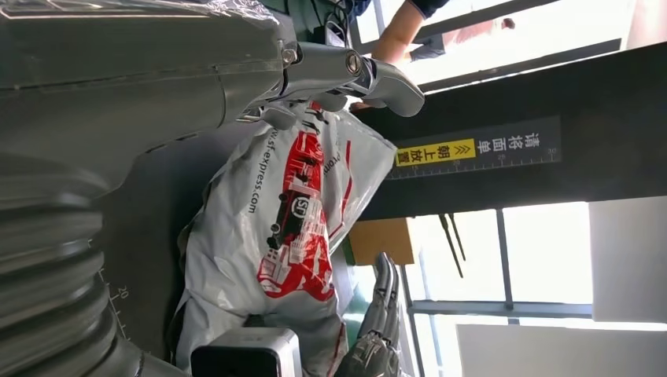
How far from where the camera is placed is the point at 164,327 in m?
0.271
